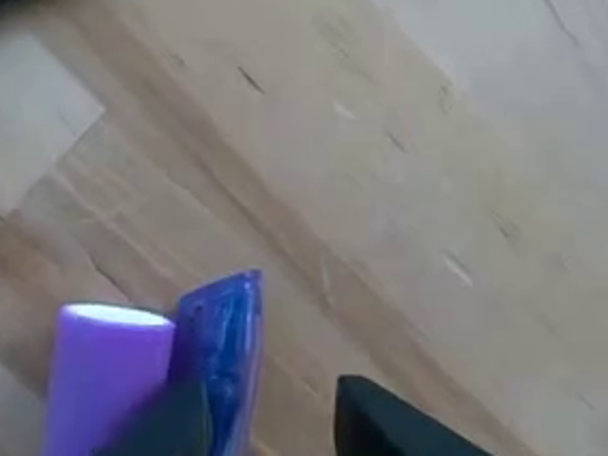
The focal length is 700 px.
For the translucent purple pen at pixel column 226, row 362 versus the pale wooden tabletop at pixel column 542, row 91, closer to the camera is the translucent purple pen.
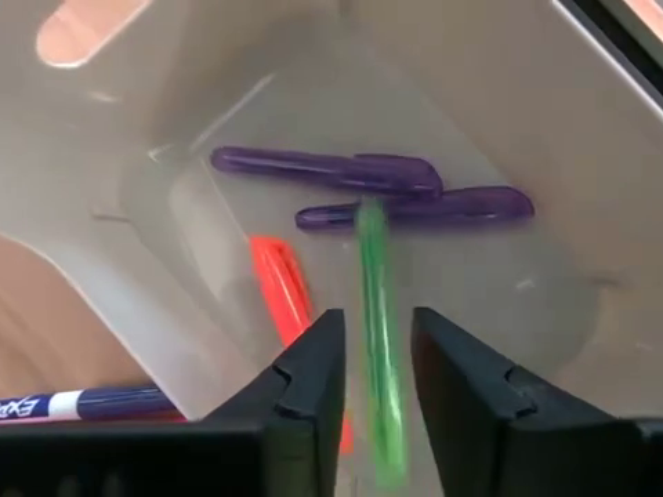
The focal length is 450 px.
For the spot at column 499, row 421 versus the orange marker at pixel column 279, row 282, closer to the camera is the spot at column 499, row 421.
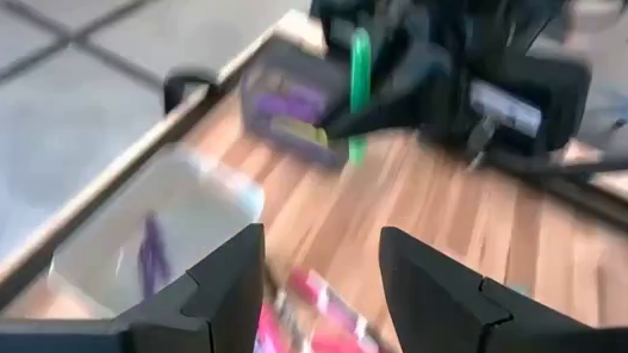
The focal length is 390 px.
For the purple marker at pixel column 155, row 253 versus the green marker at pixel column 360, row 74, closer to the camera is the green marker.
